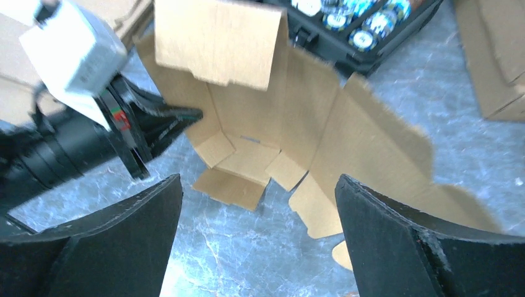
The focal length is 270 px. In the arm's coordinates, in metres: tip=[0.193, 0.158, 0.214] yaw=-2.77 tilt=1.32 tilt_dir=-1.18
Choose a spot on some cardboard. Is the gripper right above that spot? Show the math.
Cardboard: at (312, 127)
Going straight down, the gripper lands at: (269, 231)
Offset right in the picture ≈ 0.047 m
Offset up in the picture ≈ 0.084 m
Picture right, in the arm's axes = (cos(yaw), sin(yaw)) = (cos(-2.77), sin(-2.77)) = (-0.932, -0.363)
Picture up, in the arm's axes = (-sin(yaw), cos(yaw)) = (0.363, -0.932)
Move = offset right * picture right + offset up * picture up = 0.047 * (-0.932, -0.363) + 0.084 * (0.363, -0.932) = (-0.013, -0.095) m
Target = tip + move = (0.193, 0.158) + (-0.013, -0.095) = (0.180, 0.063) m
Distance to move = sqrt((-0.013)^2 + (-0.095)^2) = 0.096 m
Lined up (within 0.02 m)? 0.096 >= 0.02, so no
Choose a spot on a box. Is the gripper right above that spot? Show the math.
Box: at (491, 20)
Going straight down, the gripper lands at: (269, 231)
Offset right in the picture ≈ 0.314 m
Offset up in the picture ≈ 0.272 m
Picture right, in the arm's axes = (cos(yaw), sin(yaw)) = (cos(-2.77), sin(-2.77)) = (-0.932, -0.363)
Picture up, in the arm's axes = (-sin(yaw), cos(yaw)) = (0.363, -0.932)
Move = offset right * picture right + offset up * picture up = 0.314 * (-0.932, -0.363) + 0.272 * (0.363, -0.932) = (-0.194, -0.367) m
Target = tip + move = (0.193, 0.158) + (-0.194, -0.367) = (-0.001, -0.209) m
Distance to move = sqrt((-0.194)^2 + (-0.367)^2) = 0.415 m
Lined up (within 0.02 m)? 0.415 >= 0.02, so no
